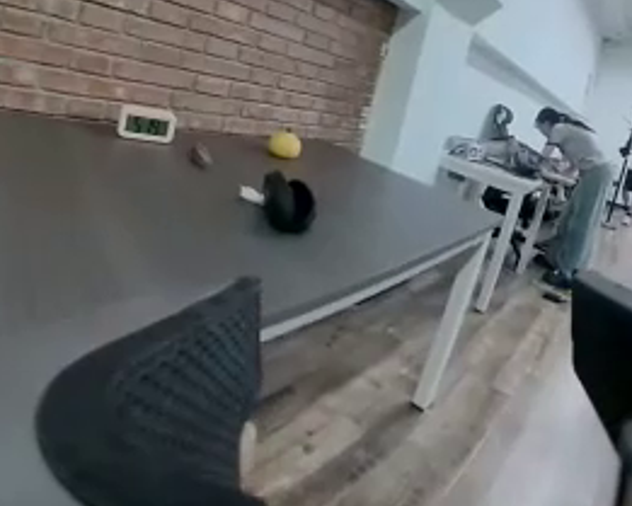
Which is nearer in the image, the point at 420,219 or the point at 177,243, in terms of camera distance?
the point at 177,243

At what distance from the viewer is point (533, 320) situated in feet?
6.548

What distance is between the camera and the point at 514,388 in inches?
58.20

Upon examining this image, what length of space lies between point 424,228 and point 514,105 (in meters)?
2.725

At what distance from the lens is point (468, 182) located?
7.313 ft

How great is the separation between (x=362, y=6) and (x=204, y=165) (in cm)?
96.8

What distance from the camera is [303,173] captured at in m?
1.013

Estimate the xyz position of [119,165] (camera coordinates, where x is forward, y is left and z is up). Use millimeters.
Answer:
(730, 398, 146)

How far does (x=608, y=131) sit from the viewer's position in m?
4.231

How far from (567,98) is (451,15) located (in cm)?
323.6

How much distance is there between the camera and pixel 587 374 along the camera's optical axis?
10.2 cm

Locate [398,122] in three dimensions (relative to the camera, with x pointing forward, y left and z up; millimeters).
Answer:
(1496, -343, 554)

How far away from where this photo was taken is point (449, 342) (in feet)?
4.010

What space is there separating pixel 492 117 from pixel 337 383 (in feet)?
7.396

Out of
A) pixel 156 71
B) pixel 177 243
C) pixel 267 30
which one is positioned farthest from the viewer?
pixel 267 30

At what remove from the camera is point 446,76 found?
1.524 m

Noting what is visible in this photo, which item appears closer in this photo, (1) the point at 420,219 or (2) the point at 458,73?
(1) the point at 420,219

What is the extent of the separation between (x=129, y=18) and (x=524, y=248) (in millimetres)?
2772

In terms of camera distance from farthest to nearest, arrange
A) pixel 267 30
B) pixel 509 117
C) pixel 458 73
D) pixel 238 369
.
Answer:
pixel 509 117, pixel 458 73, pixel 267 30, pixel 238 369

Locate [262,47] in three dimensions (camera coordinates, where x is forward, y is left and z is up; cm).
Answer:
(110.7, 21.0, 65.4)

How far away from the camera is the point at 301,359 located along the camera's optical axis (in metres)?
1.519

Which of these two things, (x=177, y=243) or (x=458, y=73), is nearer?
(x=177, y=243)

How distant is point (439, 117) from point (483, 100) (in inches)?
38.46
